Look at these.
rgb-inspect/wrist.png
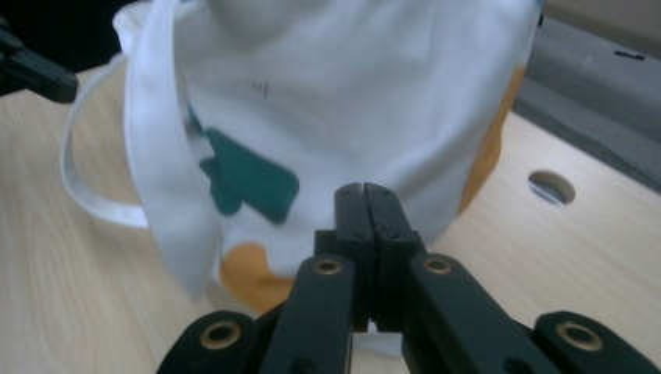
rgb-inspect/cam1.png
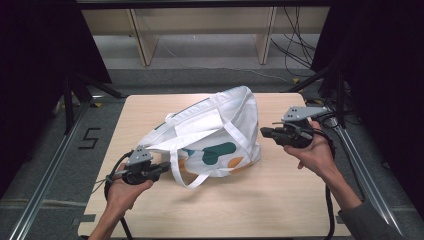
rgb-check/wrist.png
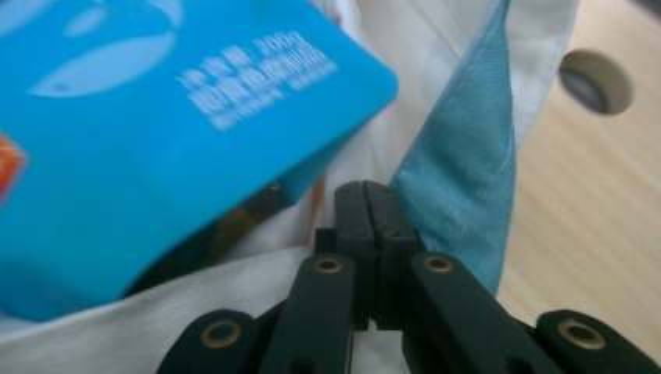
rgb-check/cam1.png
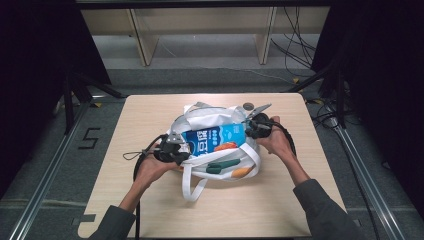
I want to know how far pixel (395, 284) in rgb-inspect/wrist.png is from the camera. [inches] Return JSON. {"answer_in": 3.1}
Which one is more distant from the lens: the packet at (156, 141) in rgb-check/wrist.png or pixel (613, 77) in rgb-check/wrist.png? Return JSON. {"answer": "pixel (613, 77) in rgb-check/wrist.png"}
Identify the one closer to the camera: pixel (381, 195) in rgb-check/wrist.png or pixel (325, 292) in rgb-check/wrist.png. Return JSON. {"answer": "pixel (325, 292) in rgb-check/wrist.png"}
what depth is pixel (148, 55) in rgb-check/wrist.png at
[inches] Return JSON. {"answer_in": 3.2}
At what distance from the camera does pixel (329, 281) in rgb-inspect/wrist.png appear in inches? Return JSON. {"answer_in": 2.6}
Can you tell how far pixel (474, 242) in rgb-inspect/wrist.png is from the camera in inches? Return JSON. {"answer_in": 13.4}
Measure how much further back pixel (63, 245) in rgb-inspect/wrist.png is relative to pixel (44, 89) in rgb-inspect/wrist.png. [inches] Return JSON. {"answer_in": 2.6}
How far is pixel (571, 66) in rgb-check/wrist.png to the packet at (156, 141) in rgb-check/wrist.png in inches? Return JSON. {"answer_in": 10.8}
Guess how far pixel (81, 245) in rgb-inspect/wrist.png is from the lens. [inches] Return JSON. {"answer_in": 12.8}
